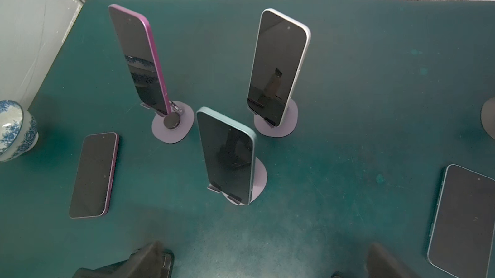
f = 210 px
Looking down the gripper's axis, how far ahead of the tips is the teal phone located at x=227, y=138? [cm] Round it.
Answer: 14 cm
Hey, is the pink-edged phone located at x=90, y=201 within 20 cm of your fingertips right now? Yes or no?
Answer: no
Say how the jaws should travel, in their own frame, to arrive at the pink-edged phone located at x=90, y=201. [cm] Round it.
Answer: 32 cm to the left, 19 cm down, 23 cm forward
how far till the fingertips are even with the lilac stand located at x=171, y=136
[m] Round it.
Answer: 0.31 m
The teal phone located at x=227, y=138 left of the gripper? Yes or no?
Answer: yes
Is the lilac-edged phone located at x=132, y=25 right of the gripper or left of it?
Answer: left
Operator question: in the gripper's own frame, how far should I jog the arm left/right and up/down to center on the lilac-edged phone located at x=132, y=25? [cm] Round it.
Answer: 17 cm to the left, 9 cm up
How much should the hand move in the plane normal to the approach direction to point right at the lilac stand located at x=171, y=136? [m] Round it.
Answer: 0.18 m to the left, 0.10 m down
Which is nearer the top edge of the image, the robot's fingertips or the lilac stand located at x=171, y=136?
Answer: the lilac stand located at x=171, y=136
